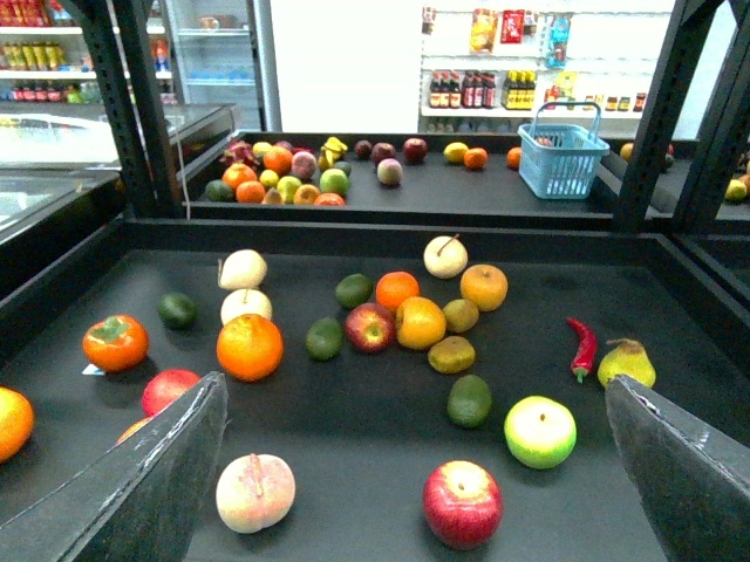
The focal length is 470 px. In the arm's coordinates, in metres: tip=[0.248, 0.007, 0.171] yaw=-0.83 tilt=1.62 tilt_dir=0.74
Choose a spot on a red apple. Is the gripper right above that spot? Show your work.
Red apple: pixel (463, 502)
Going straight down, the gripper lands: below the image
Error right in the image ≈ 0.074 m
Error up in the image ≈ 0.240 m
Image right, in the arm's axes = (cos(yaw), sin(yaw)) = (cos(-0.83), sin(-0.83)) = (0.675, -0.738)
Image up, in the arm's axes = (-sin(yaw), cos(yaw)) = (0.738, 0.675)
Move = error right × image right + error up × image up = 0.074 × (0.675, -0.738) + 0.240 × (0.738, 0.675) = (0.227, 0.107) m
Target = tip + move = (0.248, 0.007) + (0.227, 0.107) = (0.475, 0.114) m
Distance to move = √(0.227² + 0.107²) = 0.251 m
Lined up (within 0.02 m)? 0.251 ≥ 0.02, so no
